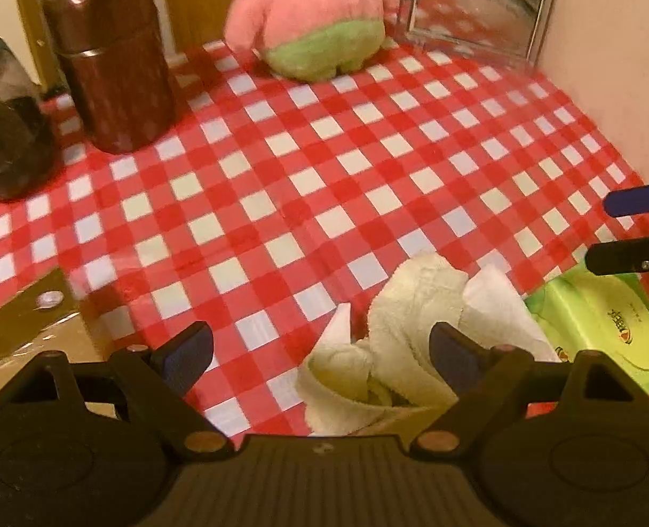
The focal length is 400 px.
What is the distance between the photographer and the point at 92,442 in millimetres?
58

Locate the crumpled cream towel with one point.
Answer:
[407,320]

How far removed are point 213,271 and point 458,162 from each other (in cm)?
27.8

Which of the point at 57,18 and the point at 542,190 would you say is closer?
the point at 57,18

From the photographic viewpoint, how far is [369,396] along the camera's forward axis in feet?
0.824

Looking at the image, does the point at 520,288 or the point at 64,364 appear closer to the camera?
the point at 64,364

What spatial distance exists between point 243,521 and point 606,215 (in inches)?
19.74

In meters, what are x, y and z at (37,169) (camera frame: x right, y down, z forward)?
(-0.309, -0.094, 0.338)

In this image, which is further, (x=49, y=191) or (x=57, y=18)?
(x=49, y=191)

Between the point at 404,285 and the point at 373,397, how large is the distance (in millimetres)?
100

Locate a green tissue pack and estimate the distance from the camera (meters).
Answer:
[609,326], 0.242 meters

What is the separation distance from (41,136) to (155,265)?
0.662 feet

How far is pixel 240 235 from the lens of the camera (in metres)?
0.355

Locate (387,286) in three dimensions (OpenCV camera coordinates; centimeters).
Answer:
(5.2, 2.0, 32.9)

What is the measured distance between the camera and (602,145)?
1.457ft

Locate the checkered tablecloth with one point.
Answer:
[278, 191]

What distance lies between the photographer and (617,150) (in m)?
0.450

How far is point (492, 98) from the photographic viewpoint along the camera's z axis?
461mm

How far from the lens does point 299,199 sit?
37.3cm

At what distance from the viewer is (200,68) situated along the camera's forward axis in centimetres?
44.8
